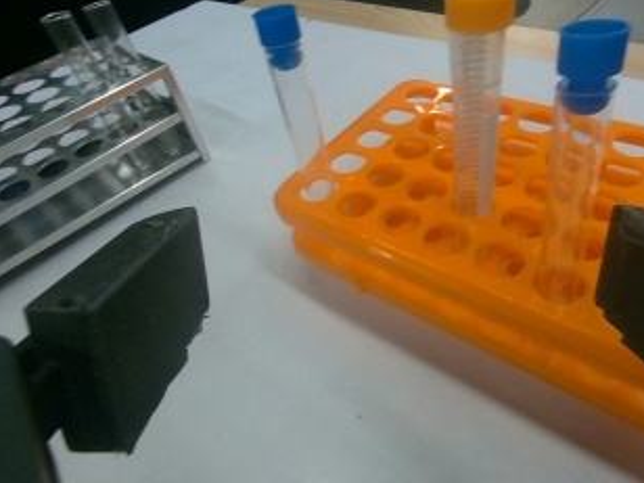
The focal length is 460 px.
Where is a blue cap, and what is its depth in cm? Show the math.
Position in the image: (277, 19)
Endpoints: (261, 43), (299, 32)
Span in the image = sqrt((299 - 261)**2 + (43 - 32)**2) = 40 px
Physical span ~ 1.4 cm
Distance = focal length * physical span / span in the image = 460 * 1.4 / 40 = 16.1 cm
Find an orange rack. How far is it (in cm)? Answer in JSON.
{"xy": [448, 264], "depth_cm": 16.9}
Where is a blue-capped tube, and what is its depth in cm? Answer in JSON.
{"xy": [592, 38], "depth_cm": 10.6}
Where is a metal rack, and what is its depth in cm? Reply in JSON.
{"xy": [32, 122], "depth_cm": 24.9}
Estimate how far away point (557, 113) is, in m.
0.122
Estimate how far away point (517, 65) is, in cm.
36.3
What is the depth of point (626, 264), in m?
0.086
